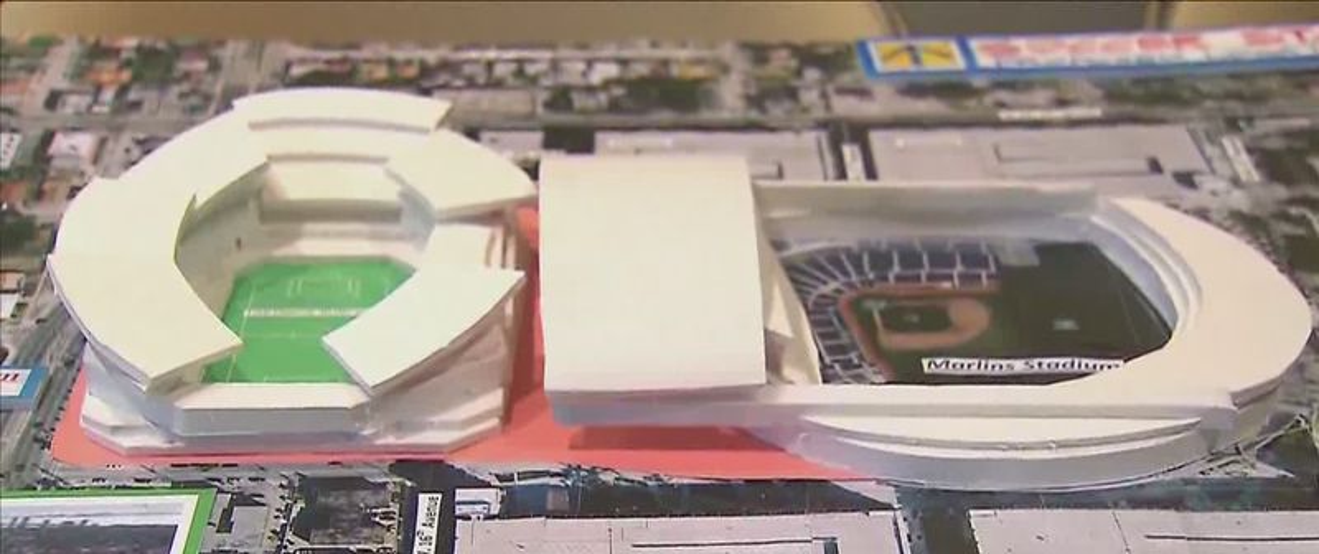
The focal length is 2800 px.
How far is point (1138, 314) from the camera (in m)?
1.187
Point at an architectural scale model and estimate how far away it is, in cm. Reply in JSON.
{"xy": [297, 281], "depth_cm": 117.9}
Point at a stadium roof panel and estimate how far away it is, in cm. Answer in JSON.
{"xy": [650, 274], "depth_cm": 109.9}
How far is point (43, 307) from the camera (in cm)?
117.3
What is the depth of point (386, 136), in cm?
122.4
